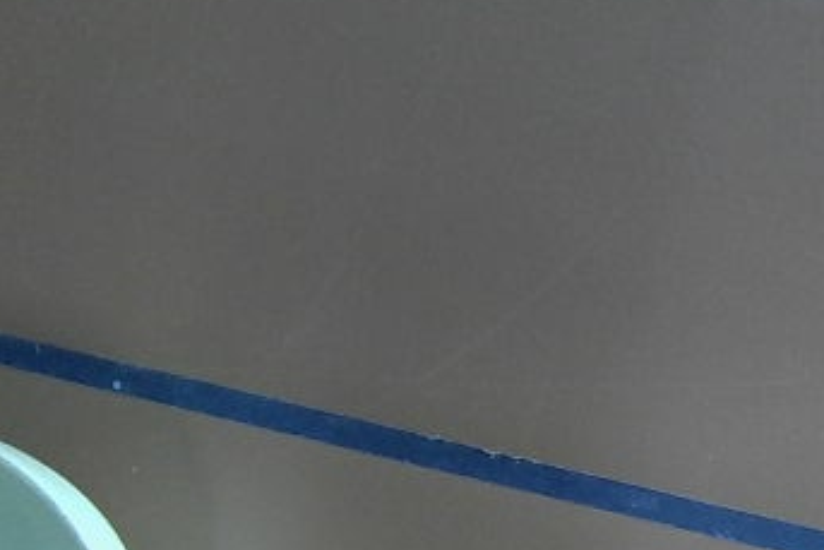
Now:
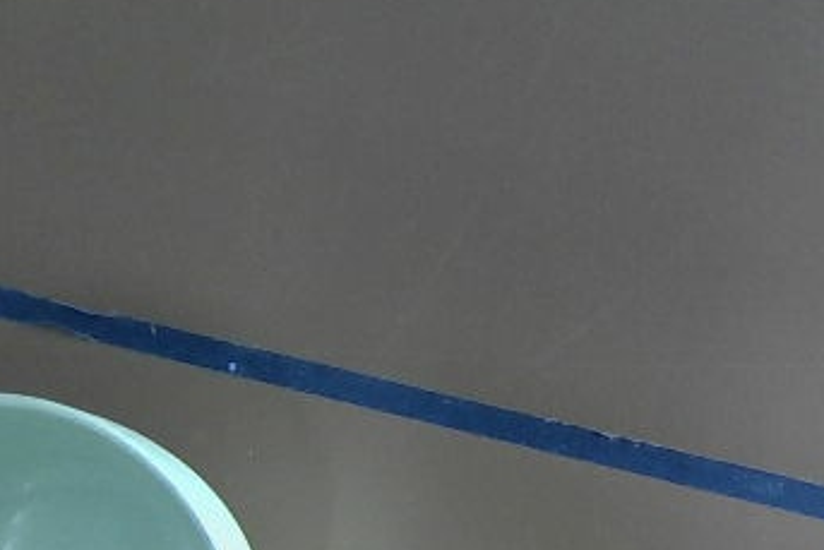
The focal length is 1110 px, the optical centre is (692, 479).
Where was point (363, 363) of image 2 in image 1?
[249, 382]
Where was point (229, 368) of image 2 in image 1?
[113, 387]
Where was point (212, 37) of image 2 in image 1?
[99, 63]
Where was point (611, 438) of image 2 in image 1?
[492, 455]
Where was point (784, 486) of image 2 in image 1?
[658, 500]
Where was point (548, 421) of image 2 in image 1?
[431, 438]
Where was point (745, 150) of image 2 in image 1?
[620, 181]
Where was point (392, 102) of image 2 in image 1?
[278, 129]
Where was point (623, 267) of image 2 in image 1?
[503, 291]
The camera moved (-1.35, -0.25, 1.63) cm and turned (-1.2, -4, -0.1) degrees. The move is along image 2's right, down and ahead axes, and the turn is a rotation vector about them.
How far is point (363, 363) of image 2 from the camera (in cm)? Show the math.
In image 1: (249, 382)
Lens distortion: small
Corrected for the turn = (249, 382) rotated by (1.2, 4, 0.1) degrees = (336, 361)
Disparity in x = 336 − 363 = -27 px
Pixels from centre = 336 − 692 = -356 px
Depth = (focal length × move right − pixels from centre × move ahead) ÷ disparity = (1110 × (-1.35) − (-356) × 1.63) ÷ (-27) = (-1498.5 − (-580.28)) ÷ (-27) = -918.22 ÷ (-27) = 34.0 cm
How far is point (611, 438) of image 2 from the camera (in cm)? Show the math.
In image 1: (492, 455)
Lens distortion: small
Corrected for the turn = (492, 455) rotated by (1.2, 4, 0.1) degrees = (571, 432)
Disparity in x = 571 − 611 = -40 px
Pixels from centre = 571 − 692 = -121 px
Depth = (focal length × move right − pixels from centre × move ahead) ÷ disparity = (1110 × (-1.35) − (-121) × 1.63) ÷ (-40) = (-1498.5 − (-197.23)) ÷ (-40) = -1301.27 ÷ (-40) = 32.5 cm
